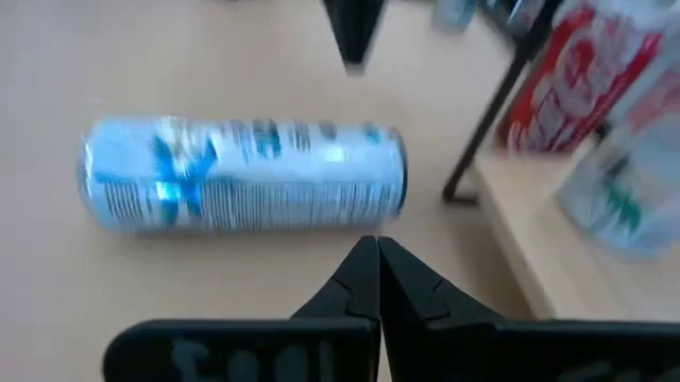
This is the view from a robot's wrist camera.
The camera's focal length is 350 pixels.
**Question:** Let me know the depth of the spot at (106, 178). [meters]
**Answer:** 0.157 meters from the camera.

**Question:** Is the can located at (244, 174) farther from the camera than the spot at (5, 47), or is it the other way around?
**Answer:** The spot at (5, 47) is the more distant one.

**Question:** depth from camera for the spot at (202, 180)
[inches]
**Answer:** Maybe 6.6 inches.

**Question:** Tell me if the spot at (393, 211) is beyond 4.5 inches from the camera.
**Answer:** yes

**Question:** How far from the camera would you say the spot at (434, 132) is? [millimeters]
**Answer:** Looks like 309 millimeters.

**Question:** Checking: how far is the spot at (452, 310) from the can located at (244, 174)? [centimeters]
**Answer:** Roughly 13.3 centimeters in a straight line.

